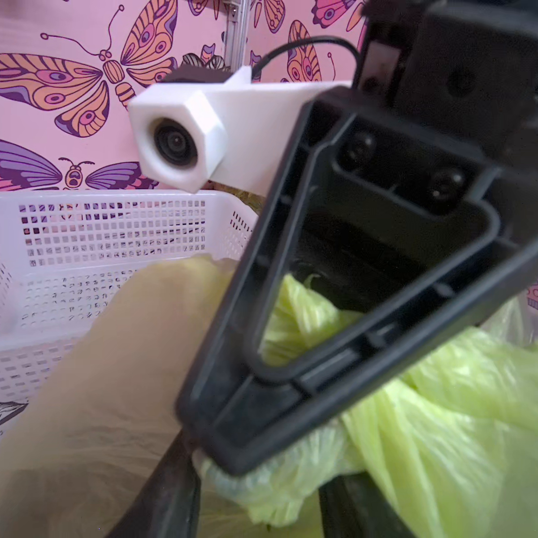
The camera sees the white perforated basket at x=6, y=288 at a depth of 37.1 centimetres.
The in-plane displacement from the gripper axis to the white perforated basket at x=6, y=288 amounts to 31.4 centimetres left and 10.5 centimetres down.
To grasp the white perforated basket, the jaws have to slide left.
